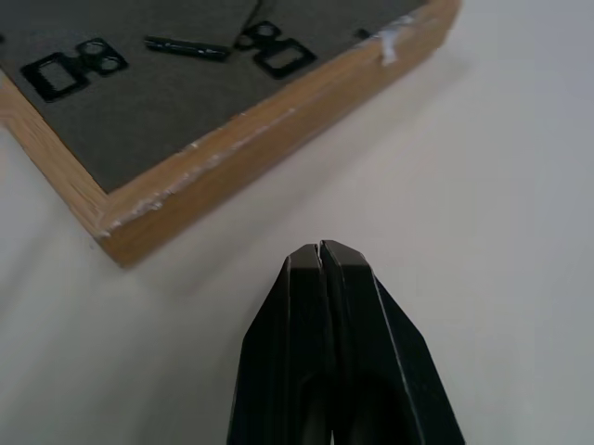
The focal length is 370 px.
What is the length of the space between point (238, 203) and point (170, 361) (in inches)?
2.04

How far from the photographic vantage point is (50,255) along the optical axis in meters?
0.105

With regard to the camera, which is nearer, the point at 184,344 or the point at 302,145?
the point at 184,344

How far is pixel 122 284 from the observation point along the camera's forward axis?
0.105m

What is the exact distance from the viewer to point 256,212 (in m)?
0.120

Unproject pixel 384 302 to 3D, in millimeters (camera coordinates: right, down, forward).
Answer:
(17, 15, 69)

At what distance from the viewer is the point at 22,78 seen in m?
0.113

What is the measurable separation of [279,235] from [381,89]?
0.082 meters

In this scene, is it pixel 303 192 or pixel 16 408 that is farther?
pixel 303 192

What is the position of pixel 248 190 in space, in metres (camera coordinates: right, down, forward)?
(-0.015, -0.011, 0.124)

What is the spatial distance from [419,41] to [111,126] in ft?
0.403

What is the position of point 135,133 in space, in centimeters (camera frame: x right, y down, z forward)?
(-4.6, -2.6, 10.7)

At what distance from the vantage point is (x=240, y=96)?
12.0 centimetres

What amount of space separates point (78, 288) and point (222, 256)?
0.041 metres

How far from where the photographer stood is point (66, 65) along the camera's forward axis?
0.118 m

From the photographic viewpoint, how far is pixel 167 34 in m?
0.129

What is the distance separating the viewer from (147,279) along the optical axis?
0.106 m

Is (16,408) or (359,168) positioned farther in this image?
(359,168)

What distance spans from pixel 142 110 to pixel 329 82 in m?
0.060

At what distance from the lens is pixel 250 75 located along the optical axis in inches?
4.93

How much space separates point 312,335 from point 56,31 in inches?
5.42
